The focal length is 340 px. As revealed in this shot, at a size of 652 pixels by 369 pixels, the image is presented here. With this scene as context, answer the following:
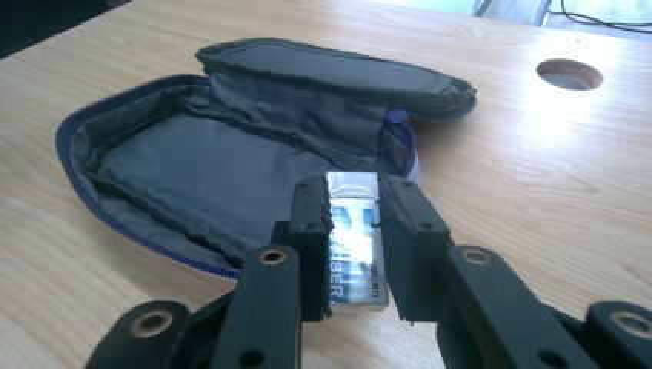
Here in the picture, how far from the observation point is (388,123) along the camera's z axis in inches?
8.11

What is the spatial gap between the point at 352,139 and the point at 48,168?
0.758ft

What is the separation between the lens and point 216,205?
204mm

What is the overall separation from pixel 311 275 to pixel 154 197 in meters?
0.166

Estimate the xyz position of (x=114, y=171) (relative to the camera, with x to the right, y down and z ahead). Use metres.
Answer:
(-0.140, -0.008, 0.220)

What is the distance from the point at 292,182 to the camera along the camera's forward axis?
0.214m

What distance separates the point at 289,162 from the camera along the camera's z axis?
0.227 meters

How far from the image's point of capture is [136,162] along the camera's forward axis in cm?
22.9

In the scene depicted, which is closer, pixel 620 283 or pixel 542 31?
pixel 620 283

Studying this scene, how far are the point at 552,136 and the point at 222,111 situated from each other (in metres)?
0.250

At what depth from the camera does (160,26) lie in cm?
41.0

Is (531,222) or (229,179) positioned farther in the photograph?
(229,179)

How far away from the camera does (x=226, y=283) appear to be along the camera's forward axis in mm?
180

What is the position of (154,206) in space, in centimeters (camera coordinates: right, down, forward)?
(-10.1, 1.3, 19.6)

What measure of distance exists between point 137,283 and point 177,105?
14.9 cm

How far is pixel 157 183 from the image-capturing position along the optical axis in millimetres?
216

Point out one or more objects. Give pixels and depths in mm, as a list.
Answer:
- white eraser (352,237): 94 mm
- open pencil case (231,162): 230 mm

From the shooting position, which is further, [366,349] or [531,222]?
[531,222]
